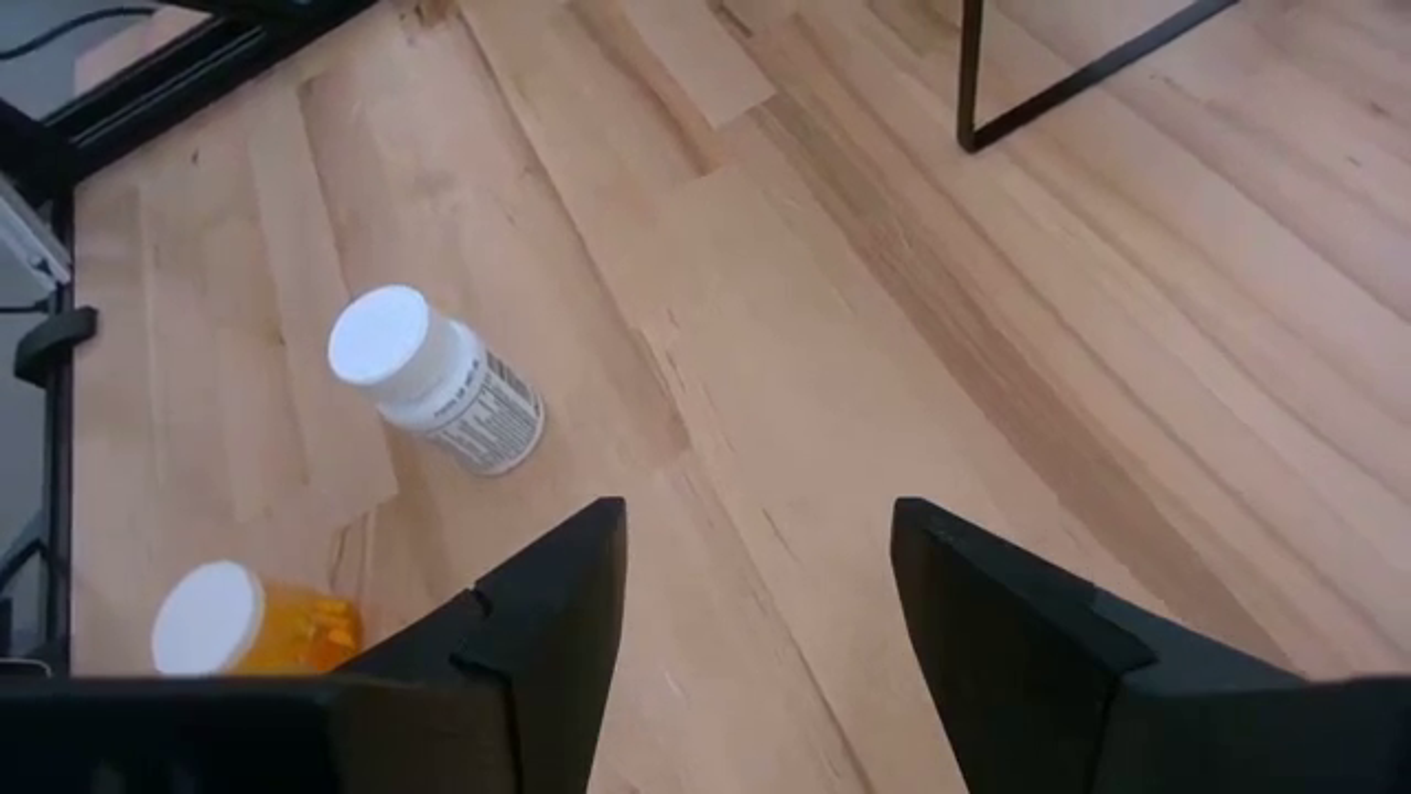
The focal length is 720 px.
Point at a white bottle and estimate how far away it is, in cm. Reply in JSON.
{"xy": [408, 353], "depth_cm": 26.4}
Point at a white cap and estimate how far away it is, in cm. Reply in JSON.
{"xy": [212, 607], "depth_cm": 27.3}
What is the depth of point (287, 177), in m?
0.489
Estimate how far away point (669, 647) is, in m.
0.287
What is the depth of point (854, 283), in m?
0.335
